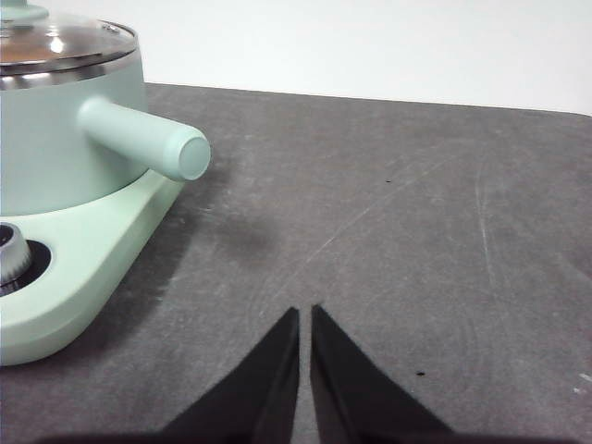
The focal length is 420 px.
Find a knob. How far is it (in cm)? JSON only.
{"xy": [15, 253], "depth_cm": 21.6}
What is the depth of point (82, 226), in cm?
26.2
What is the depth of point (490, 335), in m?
0.277
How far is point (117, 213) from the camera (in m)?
0.276
